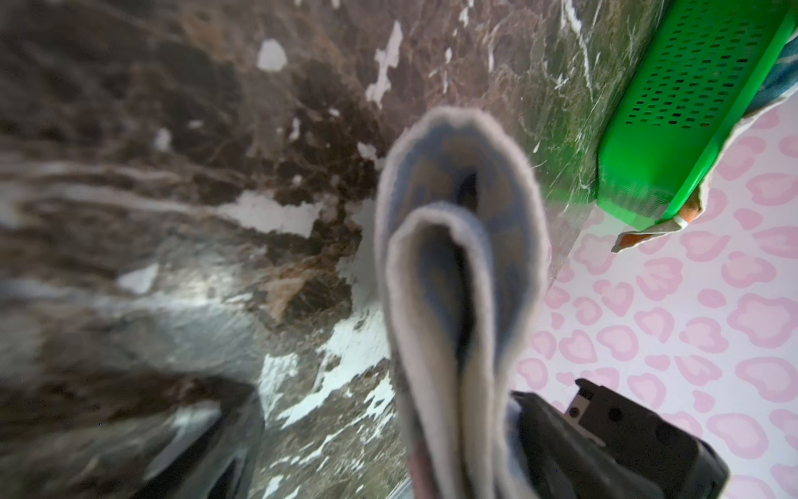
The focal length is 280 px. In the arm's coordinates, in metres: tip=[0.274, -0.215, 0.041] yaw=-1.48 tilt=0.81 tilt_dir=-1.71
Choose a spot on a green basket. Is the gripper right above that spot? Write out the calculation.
Green basket: pixel (719, 42)
Going straight down, the gripper lands at: (325, 347)
Error right in the picture ~ 0.434 m
Error up in the picture ~ 0.089 m
Picture right, in the arm's axes = (cos(yaw), sin(yaw)) = (cos(-1.48), sin(-1.48)) = (0.091, -0.996)
Picture up, in the arm's axes = (-sin(yaw), cos(yaw)) = (0.996, 0.091)
Move = error right * picture right + error up * picture up = 0.434 * (0.091, -0.996) + 0.089 * (0.996, 0.091) = (0.128, -0.424) m
New position = tip + move = (0.274, -0.215) + (0.128, -0.424) = (0.402, -0.639) m
Length of the move = sqrt(0.128**2 + (-0.424)**2) = 0.443 m
Lined up (within 0.02 m)? 0.443 >= 0.02, so no
